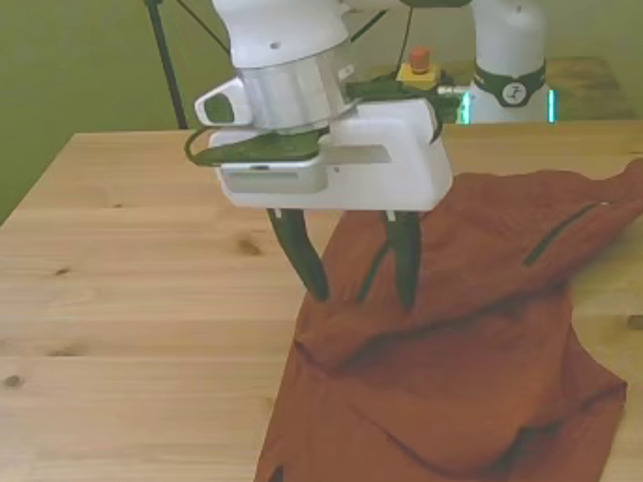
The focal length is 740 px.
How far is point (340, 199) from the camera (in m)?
0.56
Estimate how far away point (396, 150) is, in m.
0.51
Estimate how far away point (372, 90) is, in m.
0.52
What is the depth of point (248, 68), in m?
0.52
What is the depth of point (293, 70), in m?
0.51
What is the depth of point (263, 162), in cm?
58.7
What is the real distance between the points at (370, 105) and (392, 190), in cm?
6.2
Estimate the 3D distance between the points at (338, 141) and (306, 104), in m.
0.04
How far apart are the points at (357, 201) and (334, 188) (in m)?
0.02
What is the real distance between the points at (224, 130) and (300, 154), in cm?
6.6
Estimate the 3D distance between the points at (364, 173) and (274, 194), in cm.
9.6
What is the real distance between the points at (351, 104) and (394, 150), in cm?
5.1
